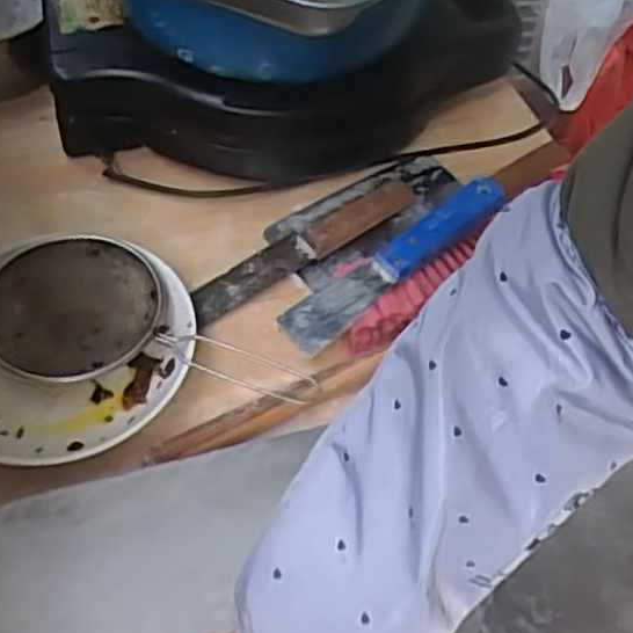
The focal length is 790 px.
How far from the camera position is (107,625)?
453mm

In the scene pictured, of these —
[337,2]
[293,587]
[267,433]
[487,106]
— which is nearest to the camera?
[293,587]

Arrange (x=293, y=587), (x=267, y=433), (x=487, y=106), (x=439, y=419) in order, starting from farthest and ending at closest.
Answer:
(x=487, y=106), (x=267, y=433), (x=293, y=587), (x=439, y=419)

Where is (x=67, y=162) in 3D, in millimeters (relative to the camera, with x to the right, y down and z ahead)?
(-233, -144, 729)

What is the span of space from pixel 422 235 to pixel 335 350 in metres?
0.12

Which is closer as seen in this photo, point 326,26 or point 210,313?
point 326,26

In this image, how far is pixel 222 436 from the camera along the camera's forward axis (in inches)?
21.97

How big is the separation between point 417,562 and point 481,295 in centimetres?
11.2

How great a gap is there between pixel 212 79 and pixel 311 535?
0.40 m

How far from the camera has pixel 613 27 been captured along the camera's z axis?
0.99 metres

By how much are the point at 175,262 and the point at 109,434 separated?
0.17 metres

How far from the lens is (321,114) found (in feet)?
2.15

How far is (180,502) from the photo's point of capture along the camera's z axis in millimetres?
498

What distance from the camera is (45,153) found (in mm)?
740

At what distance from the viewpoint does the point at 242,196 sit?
28.10 inches

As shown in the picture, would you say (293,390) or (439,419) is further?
(293,390)

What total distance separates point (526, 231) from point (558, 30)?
0.81m

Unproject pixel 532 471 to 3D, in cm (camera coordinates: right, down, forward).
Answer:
(9.0, 6.4, 33.7)

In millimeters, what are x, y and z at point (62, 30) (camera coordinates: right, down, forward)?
(-220, -247, 662)

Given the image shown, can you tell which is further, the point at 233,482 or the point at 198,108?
the point at 198,108

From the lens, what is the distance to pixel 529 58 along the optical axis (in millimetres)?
1101

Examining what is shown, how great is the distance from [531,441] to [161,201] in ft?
1.51

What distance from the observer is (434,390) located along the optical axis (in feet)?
1.08
